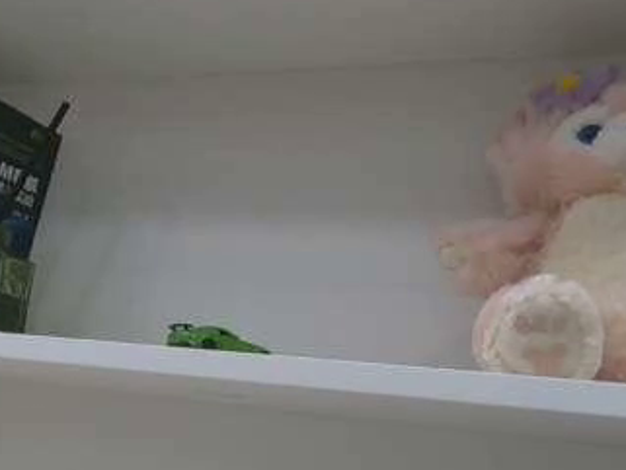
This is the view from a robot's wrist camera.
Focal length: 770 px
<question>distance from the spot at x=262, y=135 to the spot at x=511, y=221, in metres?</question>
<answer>0.284 m</answer>
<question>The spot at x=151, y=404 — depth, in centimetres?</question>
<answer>Roughly 71.4 cm from the viewpoint.</answer>
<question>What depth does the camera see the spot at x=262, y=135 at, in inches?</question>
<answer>That's 30.4 in.</answer>
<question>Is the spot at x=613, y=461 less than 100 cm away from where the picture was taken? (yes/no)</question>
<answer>Yes</answer>
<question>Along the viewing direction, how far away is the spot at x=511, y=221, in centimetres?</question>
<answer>Around 58.5 cm.</answer>
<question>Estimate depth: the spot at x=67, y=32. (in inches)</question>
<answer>The depth is 29.6 in.</answer>
